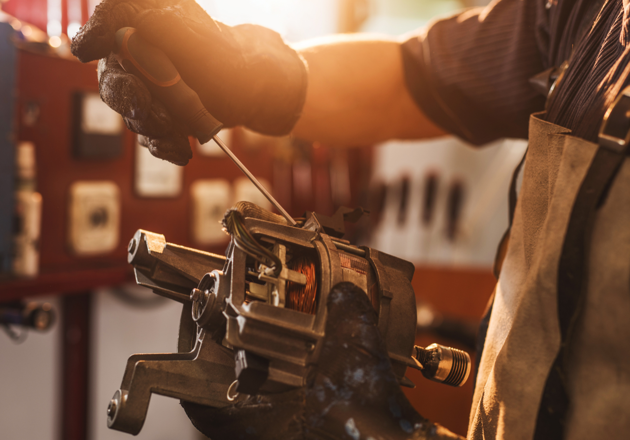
Any idea how far the wire bundle at (x=249, y=241) is from the screwdriver at (x=176, y=95)?
1. 0.124 m
2. 0.232 m
Answer: 1
I need the width of the wire bundle at (x=249, y=241).
Answer: 0.012 m
Which of the two, the wire bundle at (x=249, y=241) or the screwdriver metal shaft at (x=254, y=181), is further from the camera?
1. the wire bundle
2. the screwdriver metal shaft
Answer: 2
